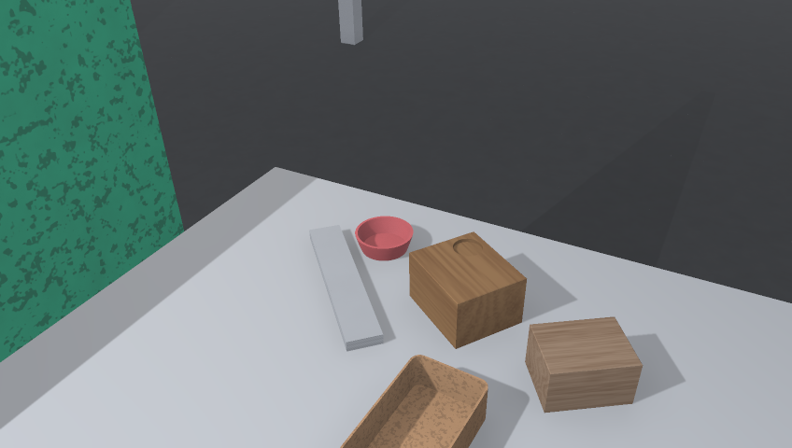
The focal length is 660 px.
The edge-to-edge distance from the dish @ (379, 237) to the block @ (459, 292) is 0.047 m.
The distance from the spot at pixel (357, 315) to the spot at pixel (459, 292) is 0.089 m.
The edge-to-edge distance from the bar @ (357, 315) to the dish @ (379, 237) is 0.010 m.
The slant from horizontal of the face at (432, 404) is 0 deg.
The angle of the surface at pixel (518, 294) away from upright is 0 deg.
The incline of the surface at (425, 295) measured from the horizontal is 90 deg.
